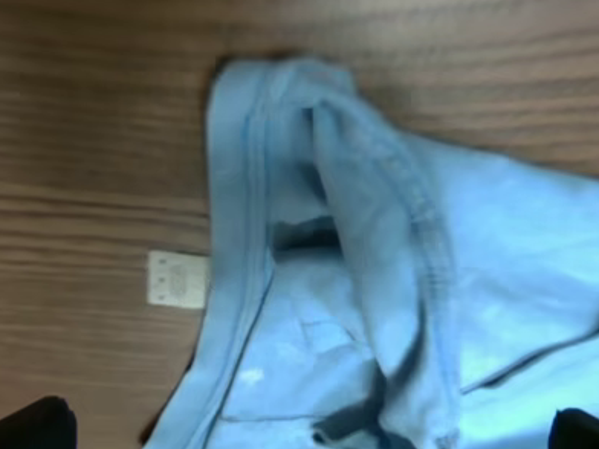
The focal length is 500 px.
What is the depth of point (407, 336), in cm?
18.9
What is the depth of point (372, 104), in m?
0.169
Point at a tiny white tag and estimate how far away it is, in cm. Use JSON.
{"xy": [179, 272], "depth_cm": 20.0}
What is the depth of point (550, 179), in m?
0.184
